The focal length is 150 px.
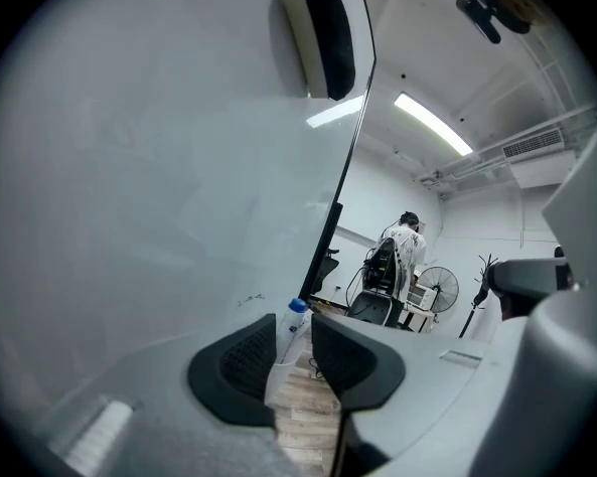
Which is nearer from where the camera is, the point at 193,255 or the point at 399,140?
the point at 193,255

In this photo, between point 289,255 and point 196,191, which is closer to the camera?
point 196,191

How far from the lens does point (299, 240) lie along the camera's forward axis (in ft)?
0.73

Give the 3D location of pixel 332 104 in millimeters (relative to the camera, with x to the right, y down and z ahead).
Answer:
(50, -191, 173)

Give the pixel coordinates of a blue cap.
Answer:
[297,304]

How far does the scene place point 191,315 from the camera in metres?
0.09

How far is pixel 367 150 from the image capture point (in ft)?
9.21

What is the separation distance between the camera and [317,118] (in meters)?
0.15

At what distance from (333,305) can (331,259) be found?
0.96 meters

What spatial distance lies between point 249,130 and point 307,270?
271 mm

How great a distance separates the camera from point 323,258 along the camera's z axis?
341 mm

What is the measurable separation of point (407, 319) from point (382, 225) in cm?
180.8

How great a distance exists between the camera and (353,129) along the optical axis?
29.5cm

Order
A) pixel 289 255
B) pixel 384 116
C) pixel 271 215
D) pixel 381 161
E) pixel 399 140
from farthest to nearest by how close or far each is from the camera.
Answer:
pixel 381 161
pixel 399 140
pixel 384 116
pixel 289 255
pixel 271 215

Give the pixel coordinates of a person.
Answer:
(408, 243)

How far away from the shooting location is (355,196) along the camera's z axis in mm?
2789

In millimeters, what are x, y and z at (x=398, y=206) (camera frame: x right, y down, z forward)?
(2073, -665, 2825)

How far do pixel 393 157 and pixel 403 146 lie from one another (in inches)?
12.18

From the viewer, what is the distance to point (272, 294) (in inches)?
8.00
